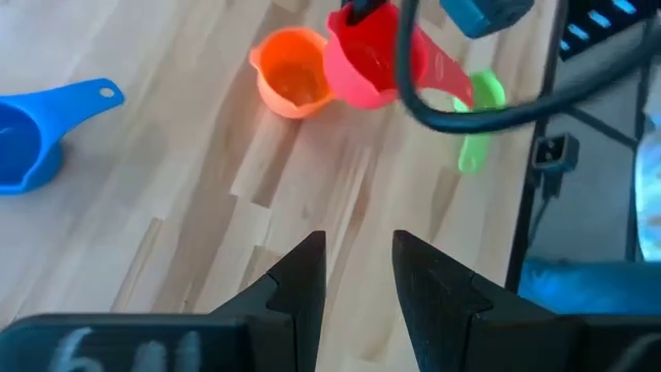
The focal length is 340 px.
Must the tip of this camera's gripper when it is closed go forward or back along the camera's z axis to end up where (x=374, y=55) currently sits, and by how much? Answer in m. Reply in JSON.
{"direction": "forward", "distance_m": 0.176}

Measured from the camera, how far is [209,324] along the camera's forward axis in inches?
1.38

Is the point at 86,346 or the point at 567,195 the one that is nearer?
the point at 86,346

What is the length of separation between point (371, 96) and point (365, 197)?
16.2 cm

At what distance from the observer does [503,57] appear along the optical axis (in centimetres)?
49.6

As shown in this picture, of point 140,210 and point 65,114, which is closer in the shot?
point 65,114

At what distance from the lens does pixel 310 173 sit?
37.5 cm

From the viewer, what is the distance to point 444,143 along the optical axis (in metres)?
0.437

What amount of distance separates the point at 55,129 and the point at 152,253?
0.130m

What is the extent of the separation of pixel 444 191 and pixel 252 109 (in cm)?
25.4

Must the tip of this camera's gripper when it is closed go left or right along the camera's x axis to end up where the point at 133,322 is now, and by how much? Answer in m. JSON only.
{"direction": "left", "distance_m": 0.031}

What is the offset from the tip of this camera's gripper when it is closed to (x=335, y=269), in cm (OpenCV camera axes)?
(-0.7, 6.9, 25.6)

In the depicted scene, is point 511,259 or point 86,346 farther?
point 511,259

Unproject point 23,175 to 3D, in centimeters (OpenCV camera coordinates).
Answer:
(-27.1, -1.2, 29.0)

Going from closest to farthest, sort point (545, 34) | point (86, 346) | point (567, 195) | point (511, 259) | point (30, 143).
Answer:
point (86, 346)
point (30, 143)
point (511, 259)
point (545, 34)
point (567, 195)

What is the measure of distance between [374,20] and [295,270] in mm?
248

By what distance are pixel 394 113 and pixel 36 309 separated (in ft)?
1.338

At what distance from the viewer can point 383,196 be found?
1.305 ft

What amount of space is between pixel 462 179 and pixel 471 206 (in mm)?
37

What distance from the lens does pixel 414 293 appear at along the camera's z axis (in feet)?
0.282

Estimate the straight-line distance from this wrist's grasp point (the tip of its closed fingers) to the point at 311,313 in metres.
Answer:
0.039

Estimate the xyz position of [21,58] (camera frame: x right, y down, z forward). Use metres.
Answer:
(-0.288, -0.121, 0.307)

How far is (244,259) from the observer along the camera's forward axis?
1.111 ft

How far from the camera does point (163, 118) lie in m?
0.336

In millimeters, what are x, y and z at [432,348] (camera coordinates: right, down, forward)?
(23, 37, 76)

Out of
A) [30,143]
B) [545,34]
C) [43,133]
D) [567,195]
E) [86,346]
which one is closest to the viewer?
[86,346]

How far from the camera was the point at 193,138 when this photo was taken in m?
0.342
